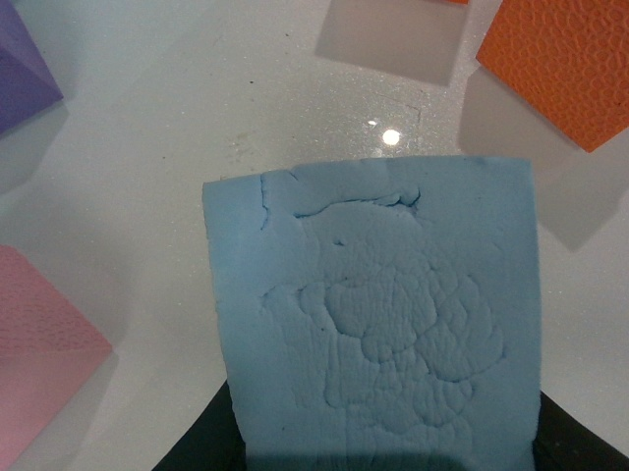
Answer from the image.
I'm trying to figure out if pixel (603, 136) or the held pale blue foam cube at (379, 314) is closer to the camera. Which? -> the held pale blue foam cube at (379, 314)
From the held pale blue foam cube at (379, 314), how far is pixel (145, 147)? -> 14.1 cm
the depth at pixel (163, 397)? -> 14.6 cm
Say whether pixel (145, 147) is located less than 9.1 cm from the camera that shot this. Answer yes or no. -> no
